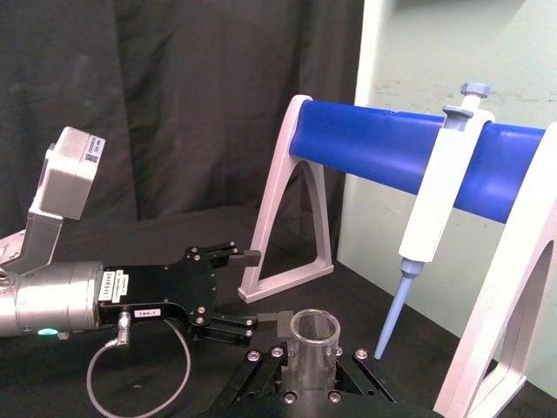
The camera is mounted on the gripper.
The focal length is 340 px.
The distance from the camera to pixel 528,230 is 22.8 cm.
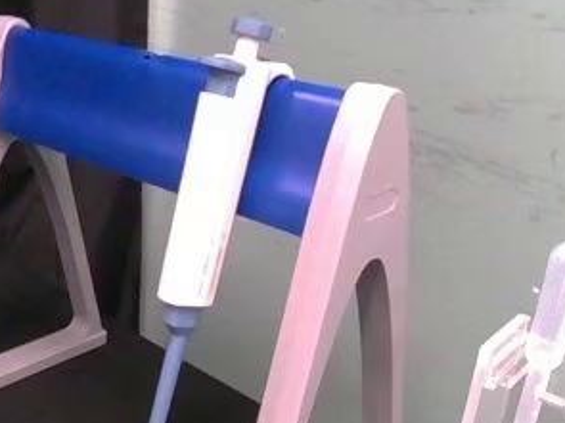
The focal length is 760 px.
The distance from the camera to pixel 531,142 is 73.2 cm.
